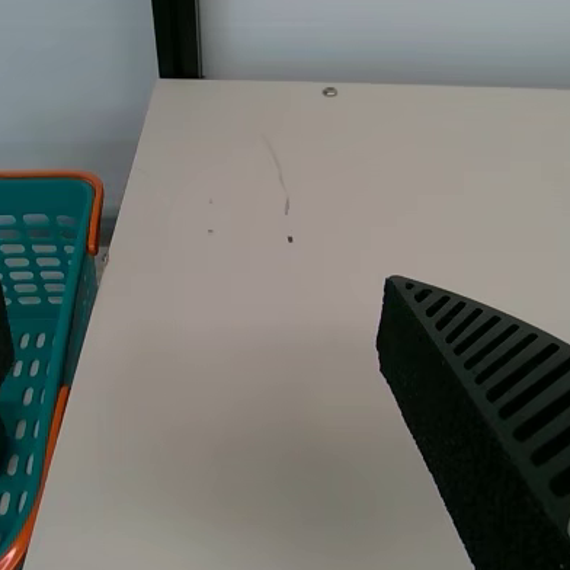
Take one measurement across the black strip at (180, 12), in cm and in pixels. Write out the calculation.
Physical size ≈ 4.0 cm
Endpoints: (153, 14), (197, 11)
Size in pixels = √((197 − 153)² + (14 − 11)²) = 44 px
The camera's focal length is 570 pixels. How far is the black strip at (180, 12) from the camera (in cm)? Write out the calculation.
Depth = focal length × physical size / size in pixels = 570 × 4.0 / 44 = 51.8 cm
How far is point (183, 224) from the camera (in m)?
0.42
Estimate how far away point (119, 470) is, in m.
0.30
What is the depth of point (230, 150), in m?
0.48
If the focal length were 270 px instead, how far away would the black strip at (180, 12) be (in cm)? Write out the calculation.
Depth = focal length × physical size / size in pixels = 270 × 4.0 / 44 = 24.5 cm
